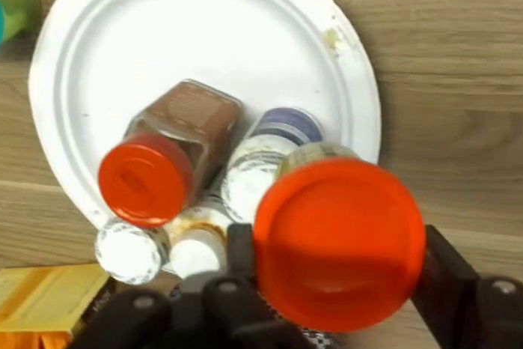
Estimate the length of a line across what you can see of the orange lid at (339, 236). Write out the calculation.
True size ≈ 5.0 cm
Edges: (339, 158), (339, 331)
Apparent size = 331 - 158 = 173 px
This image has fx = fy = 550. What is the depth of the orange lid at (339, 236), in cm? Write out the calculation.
Distance from the camera = focal length * true size / apparent size = 550 * 5.0 / 173 = 15.9 cm
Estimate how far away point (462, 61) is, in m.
0.300
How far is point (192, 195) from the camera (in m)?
0.267
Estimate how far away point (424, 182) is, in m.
0.333
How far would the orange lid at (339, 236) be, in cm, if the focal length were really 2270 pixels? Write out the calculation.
Distance from the camera = focal length * true size / apparent size = 2270 * 5.0 / 173 = 65.6 cm
